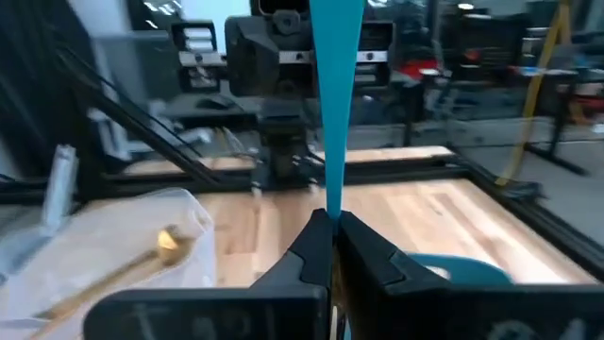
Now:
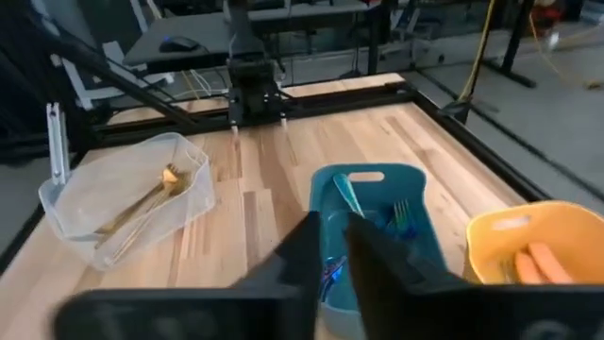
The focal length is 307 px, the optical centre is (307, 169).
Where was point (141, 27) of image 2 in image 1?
hidden
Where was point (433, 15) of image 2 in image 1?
[470, 98]
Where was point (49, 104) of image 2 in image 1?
[60, 146]
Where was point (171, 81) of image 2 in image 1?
[208, 142]
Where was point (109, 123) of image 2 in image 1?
[124, 173]
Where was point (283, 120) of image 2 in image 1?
[313, 186]
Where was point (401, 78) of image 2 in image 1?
[449, 151]
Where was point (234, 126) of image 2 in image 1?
[255, 188]
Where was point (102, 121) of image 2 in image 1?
[119, 170]
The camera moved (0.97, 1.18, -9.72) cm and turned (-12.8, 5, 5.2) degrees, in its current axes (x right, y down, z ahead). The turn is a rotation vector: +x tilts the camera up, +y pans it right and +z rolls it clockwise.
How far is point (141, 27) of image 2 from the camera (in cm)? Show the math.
Same point in image 1: hidden, so can't triangulate
Estimated depth ≈ 167.4 cm
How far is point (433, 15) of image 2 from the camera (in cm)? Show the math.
Same point in image 1: (470, 98)
Lens distortion: small
Without the rotation = (470, 98) rotated by (12.8, -5, -5.2) degrees = (439, 11)
Shift in x = 439 - 433 = 6 px, too small to triangulate
Estimated depth ≈ 315.7 cm
